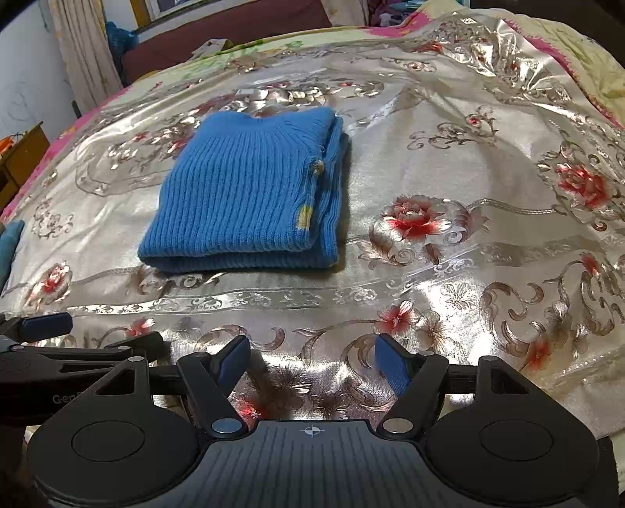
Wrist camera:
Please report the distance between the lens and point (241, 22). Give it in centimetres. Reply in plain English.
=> From the lens, point (241, 22) is about 141 cm away.
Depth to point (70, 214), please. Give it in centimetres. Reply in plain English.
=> From the viewpoint of this photo, point (70, 214) is 33 cm away.
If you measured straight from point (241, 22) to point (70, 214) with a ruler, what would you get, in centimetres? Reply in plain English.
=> As the crow flies, point (241, 22) to point (70, 214) is 193 cm.
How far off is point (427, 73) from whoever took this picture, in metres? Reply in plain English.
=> Point (427, 73) sits 0.45 m from the camera.
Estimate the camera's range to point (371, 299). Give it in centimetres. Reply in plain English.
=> In camera coordinates, point (371, 299) has a depth of 19 cm.
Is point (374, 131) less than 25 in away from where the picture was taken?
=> Yep.
